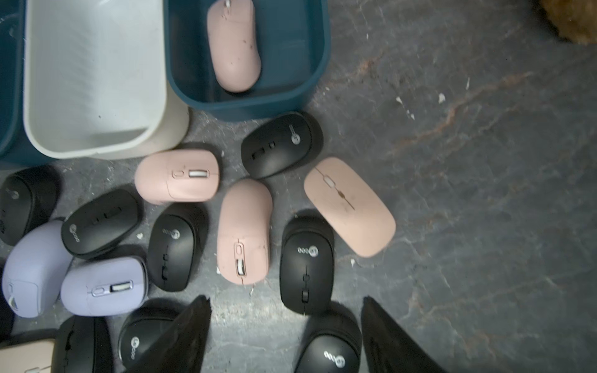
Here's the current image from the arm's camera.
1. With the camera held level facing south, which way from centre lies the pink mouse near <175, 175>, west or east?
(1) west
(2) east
2
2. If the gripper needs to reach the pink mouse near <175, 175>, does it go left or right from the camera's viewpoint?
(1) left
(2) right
1
